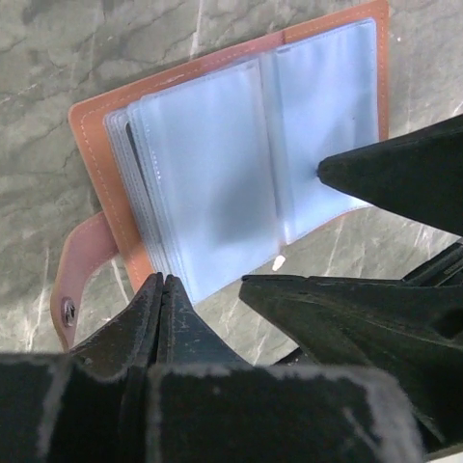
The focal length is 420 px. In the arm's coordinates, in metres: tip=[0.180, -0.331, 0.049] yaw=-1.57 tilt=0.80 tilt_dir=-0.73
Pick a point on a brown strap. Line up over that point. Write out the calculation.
Brown strap: pixel (89, 250)
Spot straight below the gripper: (127, 256)
Offset right in the picture ≈ -0.014 m
Offset up in the picture ≈ 0.004 m
Picture right, in the arm's axes = (cos(yaw), sin(yaw)) = (cos(-1.57), sin(-1.57)) = (0.001, -1.000)
Picture up, in the arm's axes = (-sin(yaw), cos(yaw)) = (1.000, 0.001)
Move = offset right * picture right + offset up * picture up = -0.014 * (0.001, -1.000) + 0.004 * (1.000, 0.001) = (0.004, 0.014) m
New position = tip + move = (0.180, -0.331) + (0.004, 0.014) = (0.184, -0.317) m
Distance to move = sqrt(0.004^2 + 0.014^2) = 0.015 m
Lined up already (within 0.02 m)? 0.015 < 0.02, so yes
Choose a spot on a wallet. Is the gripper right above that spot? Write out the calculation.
Wallet: pixel (205, 140)
Spot straight below the gripper: (127, 256)
Offset right in the picture ≈ 0.033 m
Offset up in the picture ≈ 0.047 m
Picture right, in the arm's axes = (cos(yaw), sin(yaw)) = (cos(-1.57), sin(-1.57)) = (0.001, -1.000)
Picture up, in the arm's axes = (-sin(yaw), cos(yaw)) = (1.000, 0.001)
Move = offset right * picture right + offset up * picture up = 0.033 * (0.001, -1.000) + 0.047 * (1.000, 0.001) = (0.047, -0.033) m
New position = tip + move = (0.180, -0.331) + (0.047, -0.033) = (0.227, -0.364) m
Distance to move = sqrt(0.047^2 + (-0.033)^2) = 0.057 m
Lined up (within 0.02 m)? 0.057 >= 0.02, so no
